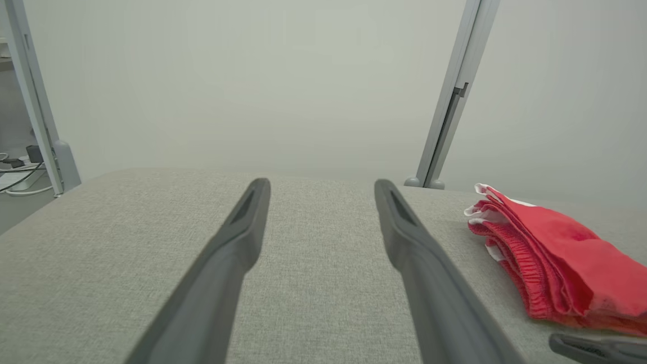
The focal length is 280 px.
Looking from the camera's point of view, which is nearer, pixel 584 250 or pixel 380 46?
pixel 584 250

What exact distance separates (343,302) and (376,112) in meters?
0.514

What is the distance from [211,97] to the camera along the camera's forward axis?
65.7 centimetres

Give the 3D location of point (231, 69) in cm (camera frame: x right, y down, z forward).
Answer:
(-21.1, -25.9, 62.3)

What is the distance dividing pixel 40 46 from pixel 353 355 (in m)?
0.912

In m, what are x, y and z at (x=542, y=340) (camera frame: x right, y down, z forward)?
(0.179, 0.130, 0.219)

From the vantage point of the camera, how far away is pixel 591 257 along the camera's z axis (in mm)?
241

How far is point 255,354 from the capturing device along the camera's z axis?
0.649 feet

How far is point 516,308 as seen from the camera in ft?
0.797

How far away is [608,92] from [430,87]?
0.437m

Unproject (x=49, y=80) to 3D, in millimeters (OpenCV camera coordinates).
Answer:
(-673, -248, 649)

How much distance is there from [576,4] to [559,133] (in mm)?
296

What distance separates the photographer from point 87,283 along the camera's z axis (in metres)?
0.236

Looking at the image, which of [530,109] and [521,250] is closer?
[521,250]

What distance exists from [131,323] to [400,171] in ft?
2.132

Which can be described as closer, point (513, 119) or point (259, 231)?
point (259, 231)

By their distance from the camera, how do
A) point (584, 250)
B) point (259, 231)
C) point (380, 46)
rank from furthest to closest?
point (380, 46)
point (584, 250)
point (259, 231)

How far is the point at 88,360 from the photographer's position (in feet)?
0.604

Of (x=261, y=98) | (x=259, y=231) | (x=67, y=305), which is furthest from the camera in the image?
(x=261, y=98)

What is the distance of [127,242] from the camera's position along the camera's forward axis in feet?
0.921

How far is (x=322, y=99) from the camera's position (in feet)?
2.129

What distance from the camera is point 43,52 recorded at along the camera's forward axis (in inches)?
24.22

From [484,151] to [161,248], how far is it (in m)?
0.733
